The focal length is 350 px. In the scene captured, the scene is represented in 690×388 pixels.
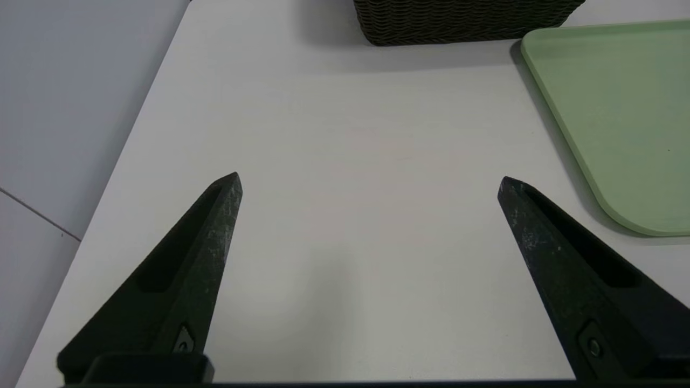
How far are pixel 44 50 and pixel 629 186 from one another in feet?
1.605

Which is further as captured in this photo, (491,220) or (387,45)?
(387,45)

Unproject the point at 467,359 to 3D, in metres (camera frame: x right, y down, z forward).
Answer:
(0.079, 0.105, 0.223)

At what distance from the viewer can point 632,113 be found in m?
0.329

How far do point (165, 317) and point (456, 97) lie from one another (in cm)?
35.3

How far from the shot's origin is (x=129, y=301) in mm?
69

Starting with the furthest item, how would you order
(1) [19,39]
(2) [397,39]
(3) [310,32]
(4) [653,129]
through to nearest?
(3) [310,32] → (2) [397,39] → (4) [653,129] → (1) [19,39]

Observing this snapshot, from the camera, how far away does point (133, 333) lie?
63 mm

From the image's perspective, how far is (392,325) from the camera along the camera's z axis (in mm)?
237

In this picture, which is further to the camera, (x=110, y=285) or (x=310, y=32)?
(x=310, y=32)

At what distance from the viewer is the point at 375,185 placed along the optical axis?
303mm

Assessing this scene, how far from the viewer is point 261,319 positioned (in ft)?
0.803

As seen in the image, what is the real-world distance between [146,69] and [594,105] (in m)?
0.491

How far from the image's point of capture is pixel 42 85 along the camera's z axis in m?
0.274

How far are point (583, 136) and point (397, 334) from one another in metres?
0.250

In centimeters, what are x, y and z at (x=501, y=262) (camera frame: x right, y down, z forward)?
(11.6, 4.9, 25.7)

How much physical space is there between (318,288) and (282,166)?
4.83 inches

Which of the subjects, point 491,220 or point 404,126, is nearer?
point 491,220

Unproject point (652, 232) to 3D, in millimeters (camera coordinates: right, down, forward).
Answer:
(228, 27, 254)

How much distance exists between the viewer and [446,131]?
333 millimetres

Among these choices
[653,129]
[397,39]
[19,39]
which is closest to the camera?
[19,39]

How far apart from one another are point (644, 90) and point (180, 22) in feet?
1.854

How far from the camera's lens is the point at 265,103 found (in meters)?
0.372
